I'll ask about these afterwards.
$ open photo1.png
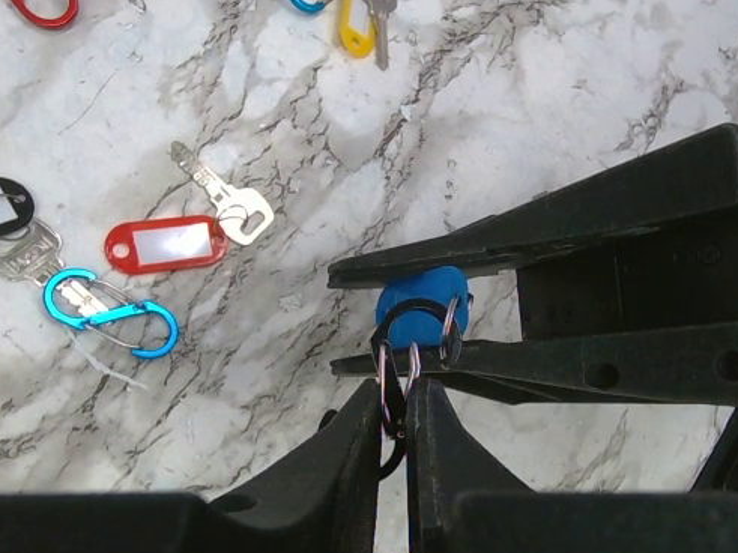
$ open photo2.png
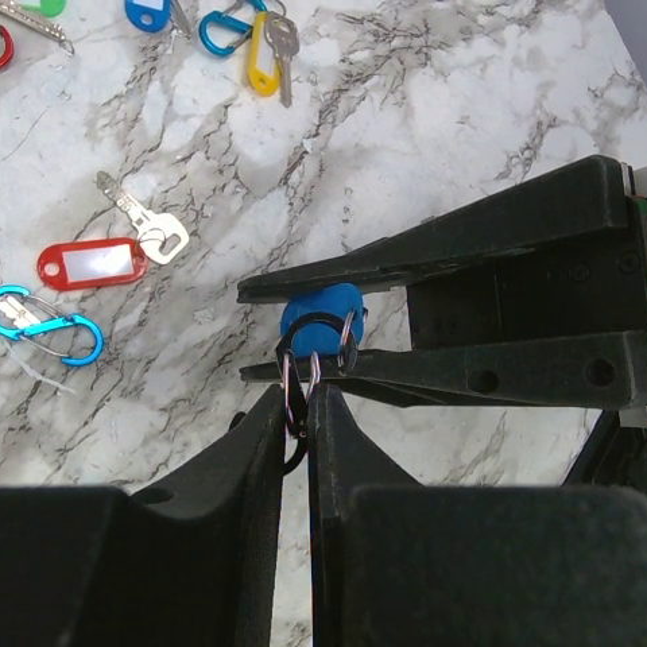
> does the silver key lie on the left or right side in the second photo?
Left.
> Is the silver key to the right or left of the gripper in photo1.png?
Left.
